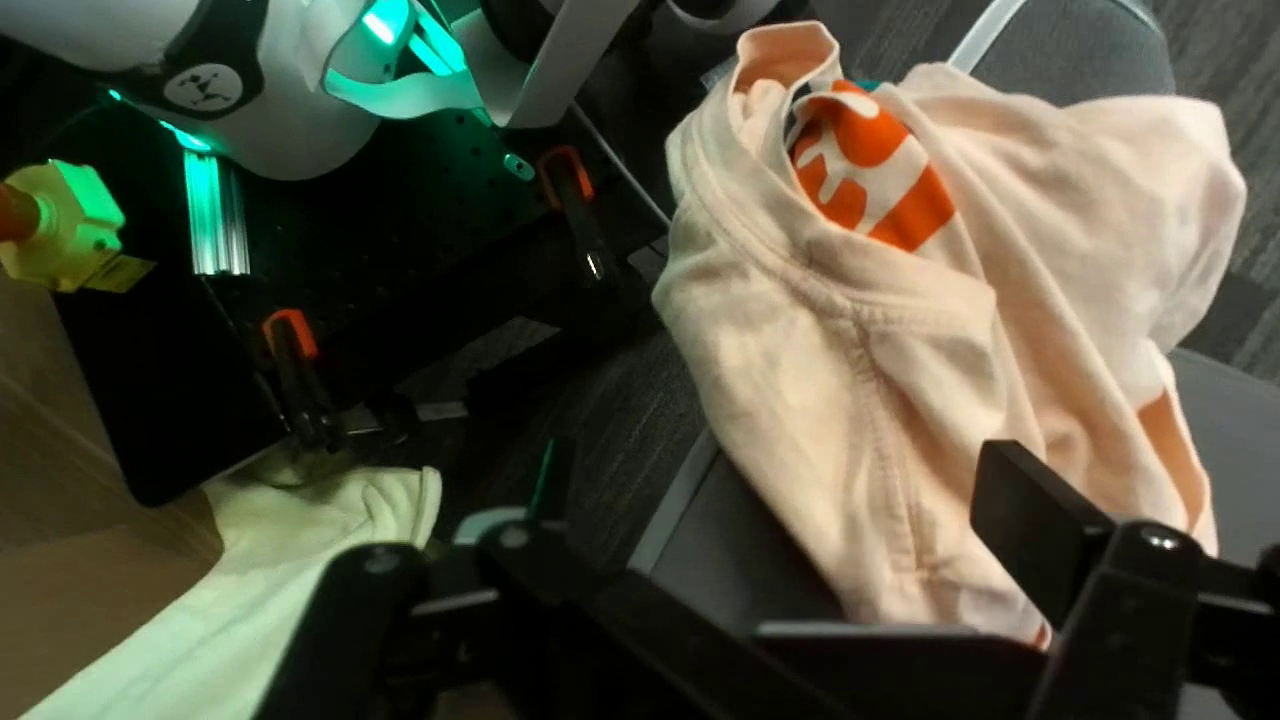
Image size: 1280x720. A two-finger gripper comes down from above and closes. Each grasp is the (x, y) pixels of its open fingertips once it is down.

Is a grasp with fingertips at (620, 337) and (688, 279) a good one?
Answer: No

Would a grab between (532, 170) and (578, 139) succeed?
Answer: No

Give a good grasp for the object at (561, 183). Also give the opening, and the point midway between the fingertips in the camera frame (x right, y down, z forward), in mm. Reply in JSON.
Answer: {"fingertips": [[562, 235], [611, 208]], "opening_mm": 37, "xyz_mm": [-37, -93, 478]}

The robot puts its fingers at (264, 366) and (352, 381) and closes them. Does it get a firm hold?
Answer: Yes

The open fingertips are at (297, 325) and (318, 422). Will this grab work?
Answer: No

